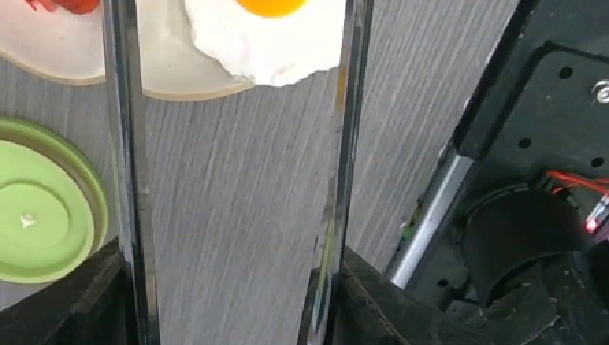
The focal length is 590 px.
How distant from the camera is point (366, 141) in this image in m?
0.324

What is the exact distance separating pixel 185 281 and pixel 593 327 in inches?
9.39

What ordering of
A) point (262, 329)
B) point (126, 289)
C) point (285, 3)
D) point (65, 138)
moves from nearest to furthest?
point (126, 289)
point (285, 3)
point (65, 138)
point (262, 329)

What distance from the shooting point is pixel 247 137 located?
32.1cm

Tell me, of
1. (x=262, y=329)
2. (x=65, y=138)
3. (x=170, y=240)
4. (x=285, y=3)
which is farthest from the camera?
(x=262, y=329)

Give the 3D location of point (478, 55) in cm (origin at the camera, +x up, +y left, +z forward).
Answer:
(5.7, -8.4, 29.8)

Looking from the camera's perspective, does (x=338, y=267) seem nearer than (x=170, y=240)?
Yes

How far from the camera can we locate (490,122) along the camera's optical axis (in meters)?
0.318

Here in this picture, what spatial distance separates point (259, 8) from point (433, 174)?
145mm

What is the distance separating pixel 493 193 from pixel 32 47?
24.4cm

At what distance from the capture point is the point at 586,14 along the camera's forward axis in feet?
0.944

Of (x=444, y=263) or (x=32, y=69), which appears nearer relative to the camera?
(x=32, y=69)

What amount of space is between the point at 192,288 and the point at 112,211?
0.247 ft

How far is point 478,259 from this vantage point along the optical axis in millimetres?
313

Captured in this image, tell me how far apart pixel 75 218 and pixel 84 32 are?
123 millimetres

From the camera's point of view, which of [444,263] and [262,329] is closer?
[444,263]

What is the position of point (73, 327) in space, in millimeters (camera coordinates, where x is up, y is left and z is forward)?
(-22, 33, 82)

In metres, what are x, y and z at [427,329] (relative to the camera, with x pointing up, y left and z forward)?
(-0.022, -0.017, 0.086)

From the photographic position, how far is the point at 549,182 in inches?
12.73

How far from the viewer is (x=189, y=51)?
0.268 meters

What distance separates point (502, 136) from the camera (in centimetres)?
31.7

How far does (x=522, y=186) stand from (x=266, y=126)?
0.137 metres

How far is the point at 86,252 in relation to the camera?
340mm
